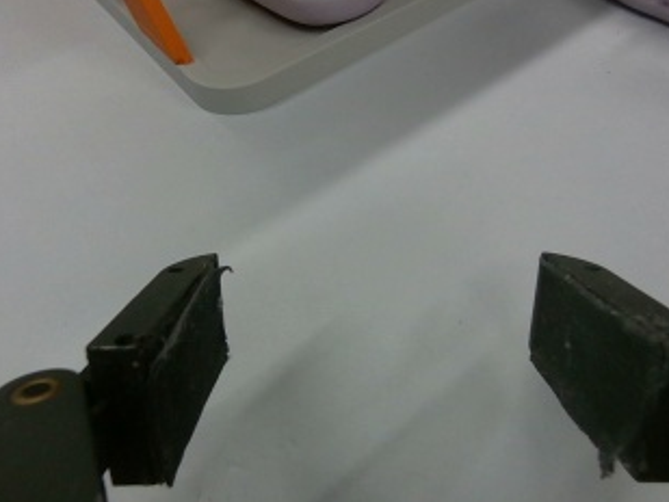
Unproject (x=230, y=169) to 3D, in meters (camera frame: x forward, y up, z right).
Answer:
(0.166, 0.029, -0.036)

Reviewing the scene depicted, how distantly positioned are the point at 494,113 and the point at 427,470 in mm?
125

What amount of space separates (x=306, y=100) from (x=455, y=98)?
0.057m

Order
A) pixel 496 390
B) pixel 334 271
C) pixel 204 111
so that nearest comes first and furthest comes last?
pixel 496 390 < pixel 334 271 < pixel 204 111

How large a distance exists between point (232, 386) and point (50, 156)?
0.400 feet

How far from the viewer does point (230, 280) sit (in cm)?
13.9

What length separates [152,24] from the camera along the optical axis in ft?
0.587

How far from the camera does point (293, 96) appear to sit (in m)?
0.186

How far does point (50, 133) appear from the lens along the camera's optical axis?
18.7 centimetres

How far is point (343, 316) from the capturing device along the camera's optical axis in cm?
12.9

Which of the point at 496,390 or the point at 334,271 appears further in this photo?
the point at 334,271

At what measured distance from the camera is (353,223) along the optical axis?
14.7 centimetres

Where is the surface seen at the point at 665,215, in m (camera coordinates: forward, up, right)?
(0.139, 0.011, 0.100)

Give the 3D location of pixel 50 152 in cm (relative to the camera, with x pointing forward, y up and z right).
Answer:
(18.0, 3.8, -10.8)

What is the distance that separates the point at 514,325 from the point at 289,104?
0.383 ft

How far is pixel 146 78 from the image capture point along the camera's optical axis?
0.202 m

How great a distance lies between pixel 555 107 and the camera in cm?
16.9

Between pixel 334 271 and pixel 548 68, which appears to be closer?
pixel 334 271

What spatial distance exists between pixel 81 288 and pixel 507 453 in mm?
126

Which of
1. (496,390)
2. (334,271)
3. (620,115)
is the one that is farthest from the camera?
(620,115)

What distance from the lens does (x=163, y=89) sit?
0.644 ft

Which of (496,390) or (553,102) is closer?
(496,390)

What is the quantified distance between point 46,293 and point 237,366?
2.62 inches
